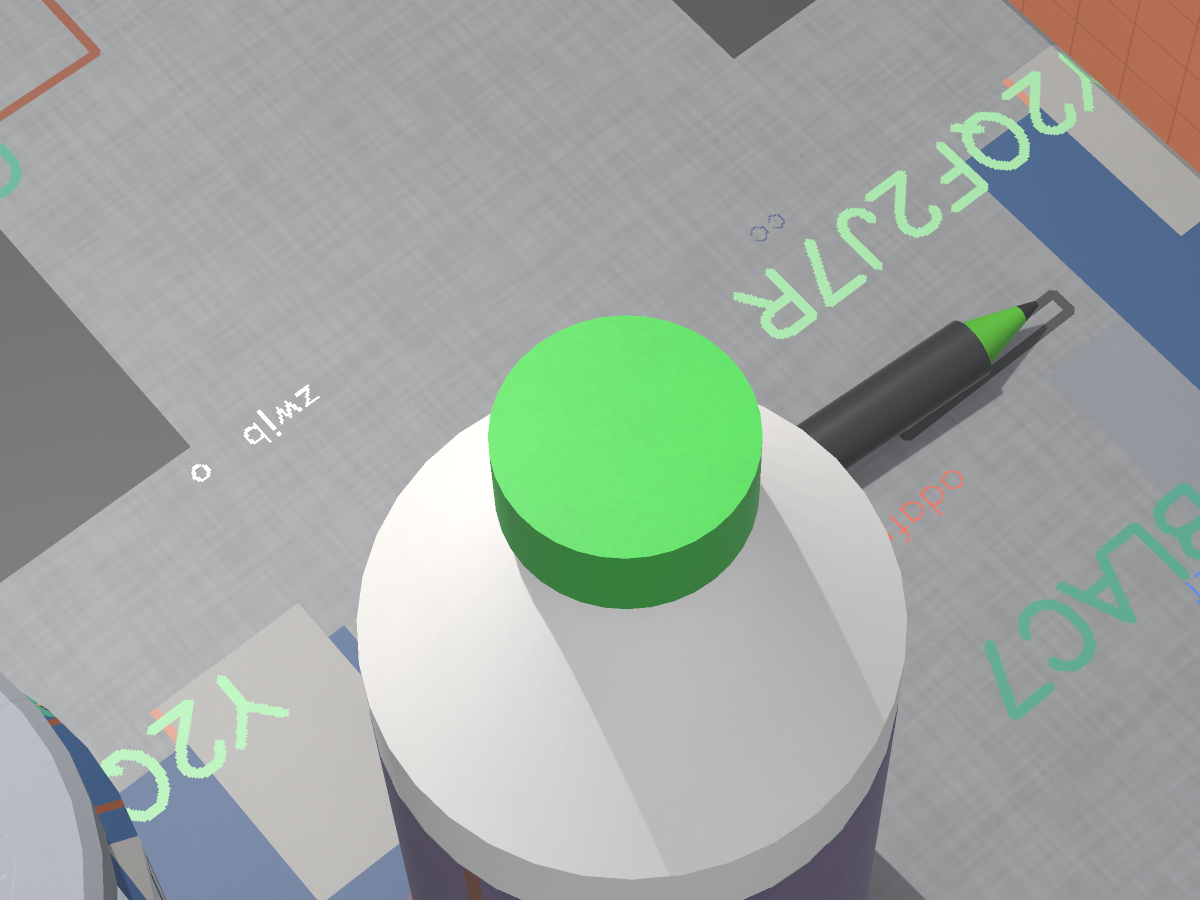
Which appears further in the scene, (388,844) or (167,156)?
(167,156)

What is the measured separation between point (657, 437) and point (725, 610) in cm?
2.5

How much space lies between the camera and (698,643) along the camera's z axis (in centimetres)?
35.0

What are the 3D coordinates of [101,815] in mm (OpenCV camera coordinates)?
(-62, 45, 384)

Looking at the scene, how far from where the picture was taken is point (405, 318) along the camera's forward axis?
0.527 meters

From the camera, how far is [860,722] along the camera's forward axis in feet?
1.209

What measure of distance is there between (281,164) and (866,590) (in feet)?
0.668

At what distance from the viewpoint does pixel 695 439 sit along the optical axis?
33.6cm

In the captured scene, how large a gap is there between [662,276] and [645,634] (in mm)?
190

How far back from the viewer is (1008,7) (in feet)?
1.819

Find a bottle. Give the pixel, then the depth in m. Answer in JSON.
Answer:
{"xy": [633, 640], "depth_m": 0.348}

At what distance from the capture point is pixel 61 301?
53.1cm

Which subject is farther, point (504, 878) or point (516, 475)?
point (504, 878)

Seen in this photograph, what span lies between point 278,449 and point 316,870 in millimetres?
75

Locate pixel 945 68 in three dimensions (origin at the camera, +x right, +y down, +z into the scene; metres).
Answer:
(0.061, -0.068, 0.549)

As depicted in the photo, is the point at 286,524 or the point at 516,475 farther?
the point at 286,524

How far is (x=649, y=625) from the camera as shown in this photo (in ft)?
1.138

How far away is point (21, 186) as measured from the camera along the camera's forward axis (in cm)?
54.2
